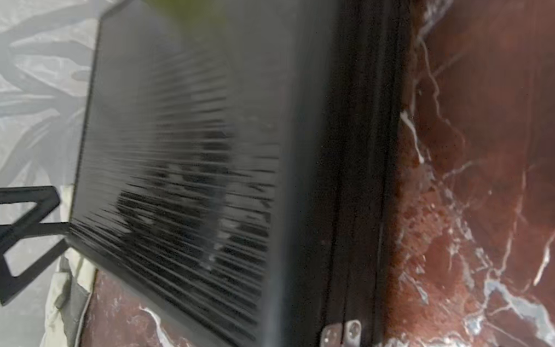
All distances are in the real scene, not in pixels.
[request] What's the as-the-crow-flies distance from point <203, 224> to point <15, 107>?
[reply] approx 20.9 inches
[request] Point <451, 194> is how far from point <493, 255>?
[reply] I'd say 1.1 inches.
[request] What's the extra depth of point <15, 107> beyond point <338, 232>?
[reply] Roughly 17.0 inches farther from the camera.
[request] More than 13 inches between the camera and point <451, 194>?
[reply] No
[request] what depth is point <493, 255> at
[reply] Roughly 5.4 inches from the viewpoint.
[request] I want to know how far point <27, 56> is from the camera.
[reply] About 22.3 inches from the camera.
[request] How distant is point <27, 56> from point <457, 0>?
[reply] I get 23.7 inches.
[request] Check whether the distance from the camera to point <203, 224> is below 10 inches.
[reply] Yes
